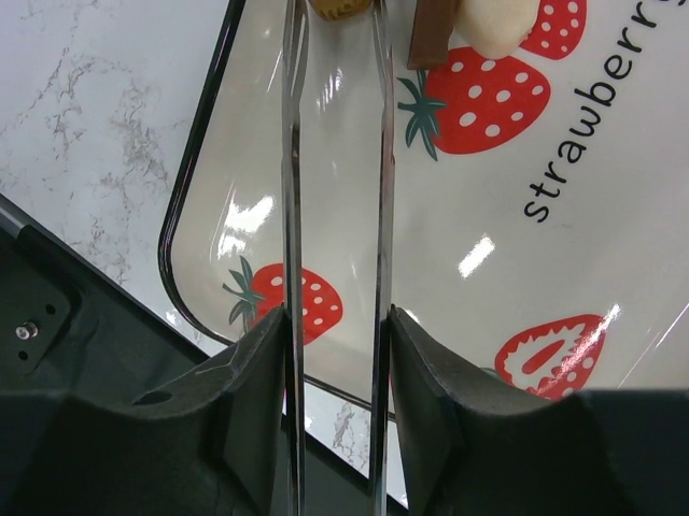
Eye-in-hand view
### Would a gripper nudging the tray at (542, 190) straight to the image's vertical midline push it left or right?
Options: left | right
left

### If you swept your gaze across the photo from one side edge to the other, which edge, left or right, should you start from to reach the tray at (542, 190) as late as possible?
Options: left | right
left

